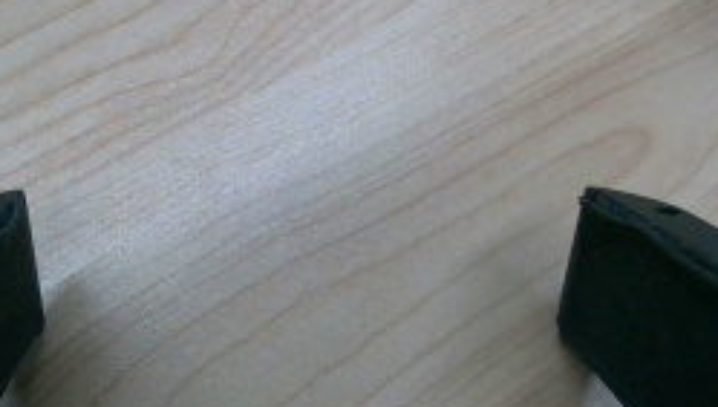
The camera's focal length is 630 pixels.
- What depth does the camera see the spot at x=243, y=157 at, in cm? A rough figure will do.
- 11 cm
- How far is it from the spot at x=468, y=165 over to the spot at x=569, y=220, in cm? A rough figure will do.
- 2 cm
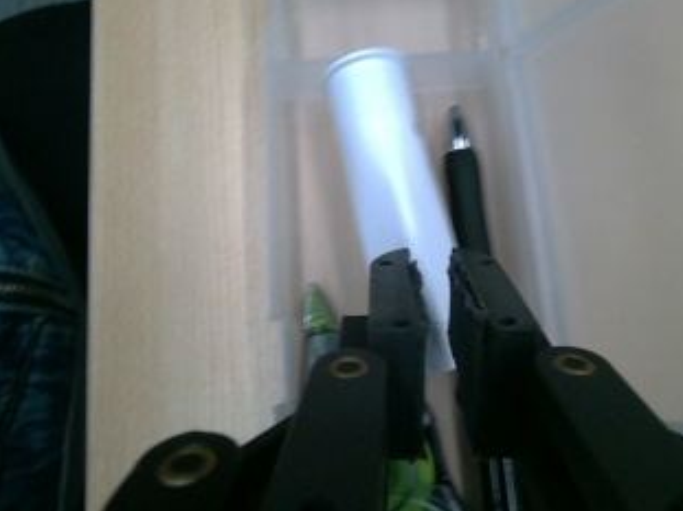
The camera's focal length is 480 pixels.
- What depth does the camera see the spot at x=165, y=259 at, in cm? A rough figure will do.
- 15 cm
- How far is it from the spot at x=165, y=259 over to the spot at x=624, y=62, in cm? A rough figure will do.
- 16 cm
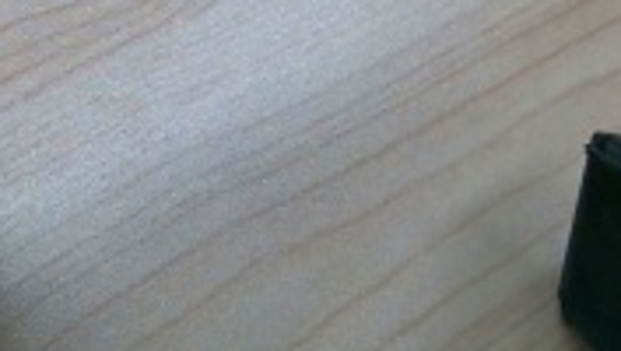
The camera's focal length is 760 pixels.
- What depth does the camera see the spot at x=328, y=328 at, in cm? A rough figure will do.
- 10 cm
- How far is it from the spot at x=405, y=128 over to the spot at x=314, y=40, in cm? A rough figure will do.
- 2 cm
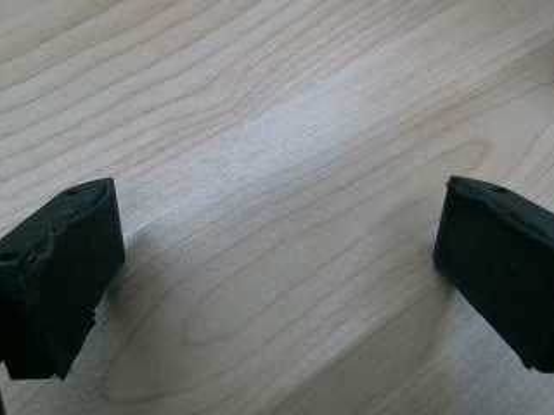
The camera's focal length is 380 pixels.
- What depth does the camera see the spot at x=468, y=30 at, in cm? A rough figure will do.
- 14 cm
- How far is it from the spot at x=371, y=51 over to the spot at x=360, y=232, in cm? A rough figure will do.
- 7 cm
